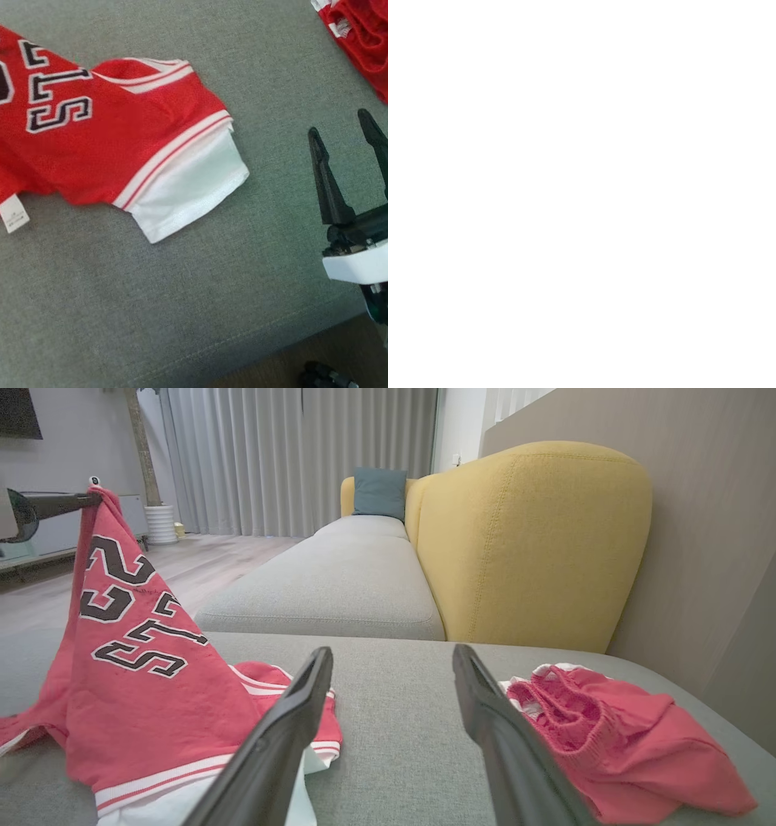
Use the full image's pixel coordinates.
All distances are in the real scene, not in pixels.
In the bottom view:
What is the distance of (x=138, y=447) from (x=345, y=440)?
6.459 ft

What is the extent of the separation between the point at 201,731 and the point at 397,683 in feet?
0.620

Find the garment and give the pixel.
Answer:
(140, 680)

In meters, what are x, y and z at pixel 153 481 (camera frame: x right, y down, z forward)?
(-2.278, -1.463, 2.829)

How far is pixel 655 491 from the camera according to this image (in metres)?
0.514

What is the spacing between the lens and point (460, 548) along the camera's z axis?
0.610 meters

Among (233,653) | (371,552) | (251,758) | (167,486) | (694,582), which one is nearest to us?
(251,758)

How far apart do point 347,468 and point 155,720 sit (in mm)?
3654

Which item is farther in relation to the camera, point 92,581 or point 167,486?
point 167,486

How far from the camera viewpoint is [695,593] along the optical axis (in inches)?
17.20

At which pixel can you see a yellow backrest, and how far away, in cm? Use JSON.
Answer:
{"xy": [527, 546], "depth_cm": 49.9}

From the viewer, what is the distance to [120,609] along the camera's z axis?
26.6cm

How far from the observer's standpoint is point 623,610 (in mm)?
571

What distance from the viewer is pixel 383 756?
0.242m

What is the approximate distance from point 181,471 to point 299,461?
136.6 cm

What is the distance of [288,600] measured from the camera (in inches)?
25.76

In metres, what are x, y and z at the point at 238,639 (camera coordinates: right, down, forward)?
(-0.218, 0.011, 0.435)

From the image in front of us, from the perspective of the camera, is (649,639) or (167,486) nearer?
(649,639)

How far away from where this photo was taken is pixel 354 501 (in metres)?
2.611
